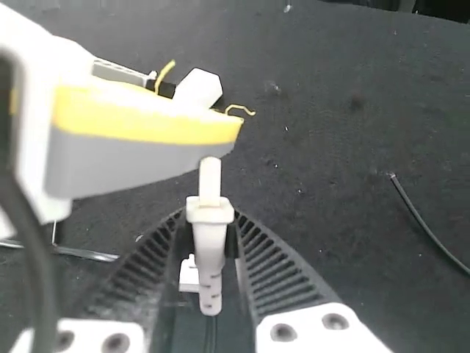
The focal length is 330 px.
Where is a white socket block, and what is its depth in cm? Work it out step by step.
Pixel: (200, 84)
Endpoints: (179, 83), (222, 93)
Apparent span = sqrt((222 - 179)^2 + (93 - 83)^2) = 44 px
True span ≈ 4.0 cm
Depth = focal length * true span / apparent span = 330 * 4.0 / 44 = 30.0 cm
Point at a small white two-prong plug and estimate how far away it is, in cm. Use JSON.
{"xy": [207, 243], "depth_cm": 11.6}
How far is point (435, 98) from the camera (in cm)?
27.7
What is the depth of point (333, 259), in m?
0.205
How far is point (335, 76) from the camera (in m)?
0.310
